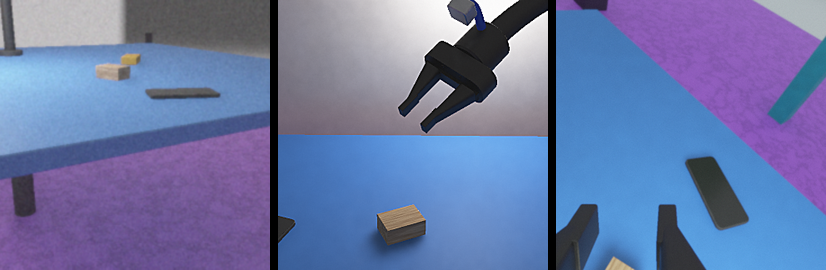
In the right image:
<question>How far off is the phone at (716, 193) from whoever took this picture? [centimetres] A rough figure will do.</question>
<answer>Somewhere near 46 cm.</answer>
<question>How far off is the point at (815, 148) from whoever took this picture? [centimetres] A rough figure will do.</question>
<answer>Somewhere near 196 cm.</answer>
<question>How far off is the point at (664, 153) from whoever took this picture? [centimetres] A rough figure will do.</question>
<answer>Somewhere near 49 cm.</answer>
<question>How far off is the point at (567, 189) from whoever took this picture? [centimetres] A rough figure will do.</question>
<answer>Somewhere near 37 cm.</answer>
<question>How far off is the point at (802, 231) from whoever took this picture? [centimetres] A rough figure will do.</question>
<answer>Somewhere near 48 cm.</answer>
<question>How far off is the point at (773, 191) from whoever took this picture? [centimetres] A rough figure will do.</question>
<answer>Somewhere near 52 cm.</answer>
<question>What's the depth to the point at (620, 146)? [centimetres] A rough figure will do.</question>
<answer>I'd estimate 46 cm.</answer>
